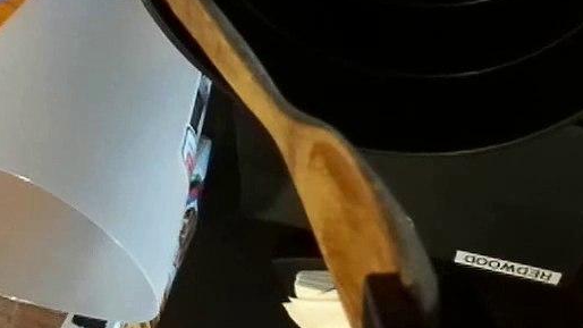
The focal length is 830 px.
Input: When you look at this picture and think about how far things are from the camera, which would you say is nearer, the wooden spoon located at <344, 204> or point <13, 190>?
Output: The wooden spoon located at <344, 204>.
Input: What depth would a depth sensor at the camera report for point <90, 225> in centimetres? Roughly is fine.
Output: 70 centimeters.
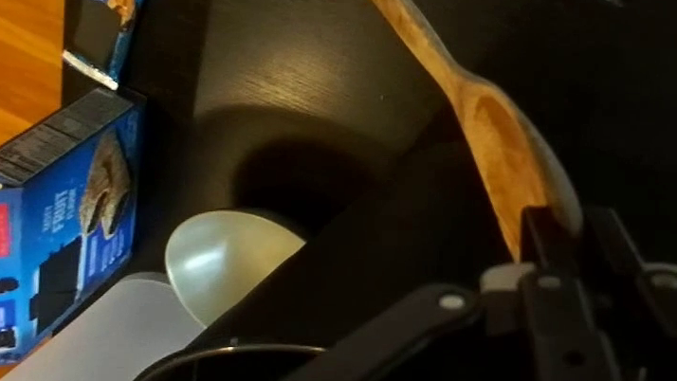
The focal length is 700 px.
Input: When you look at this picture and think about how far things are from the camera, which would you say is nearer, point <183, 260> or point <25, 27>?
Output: Point <183, 260>.
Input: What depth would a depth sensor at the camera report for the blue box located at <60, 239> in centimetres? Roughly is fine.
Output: 59 centimeters.
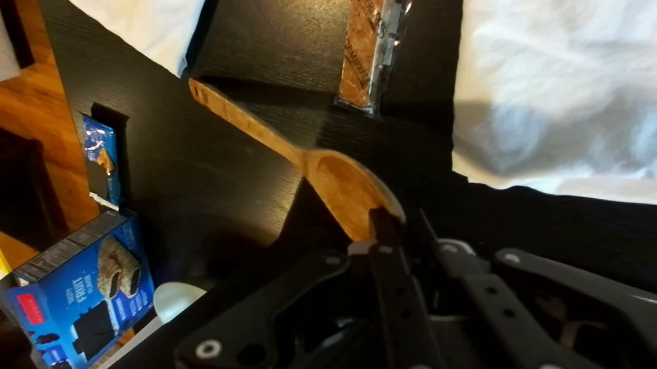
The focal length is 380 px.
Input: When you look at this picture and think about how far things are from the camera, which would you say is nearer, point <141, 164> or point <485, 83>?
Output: Point <485, 83>.
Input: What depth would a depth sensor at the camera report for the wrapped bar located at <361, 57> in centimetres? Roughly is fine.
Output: 29 centimeters.
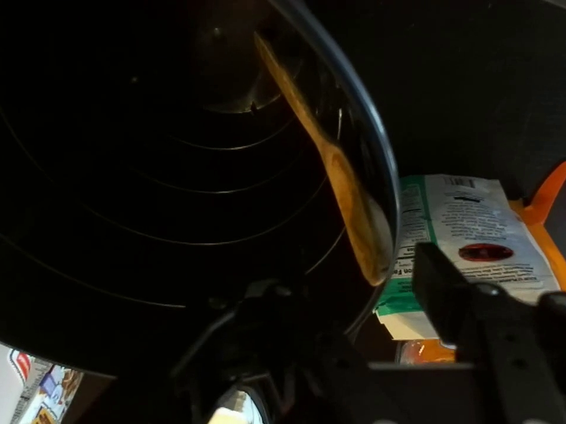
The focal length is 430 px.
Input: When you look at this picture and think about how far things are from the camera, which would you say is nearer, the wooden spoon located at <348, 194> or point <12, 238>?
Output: The wooden spoon located at <348, 194>.
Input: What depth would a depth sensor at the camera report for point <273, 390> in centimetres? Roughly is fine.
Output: 12 centimeters.
